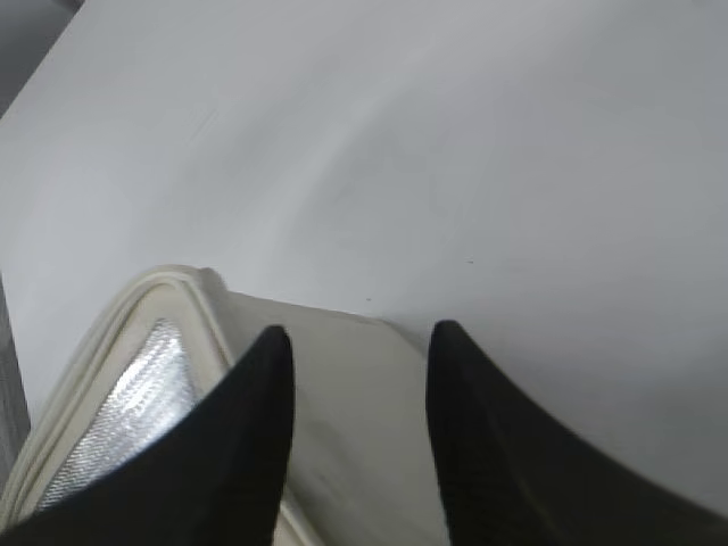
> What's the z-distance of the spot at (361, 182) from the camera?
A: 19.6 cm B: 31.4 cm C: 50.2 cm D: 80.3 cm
B: 31.4 cm
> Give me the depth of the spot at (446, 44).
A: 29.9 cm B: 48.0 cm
A: 29.9 cm
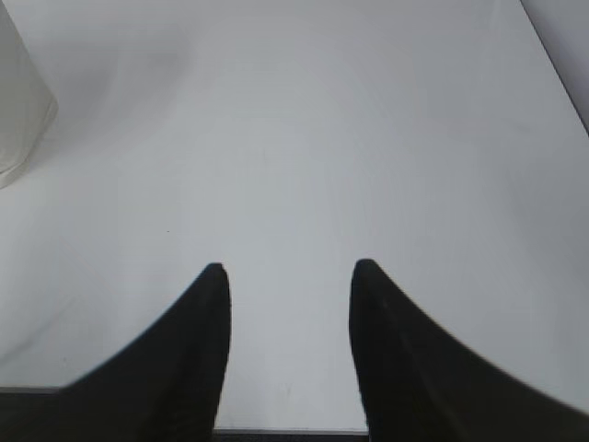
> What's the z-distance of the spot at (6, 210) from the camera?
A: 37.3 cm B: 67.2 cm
A: 37.3 cm
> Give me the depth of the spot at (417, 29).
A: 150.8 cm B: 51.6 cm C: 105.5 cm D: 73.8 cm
B: 51.6 cm
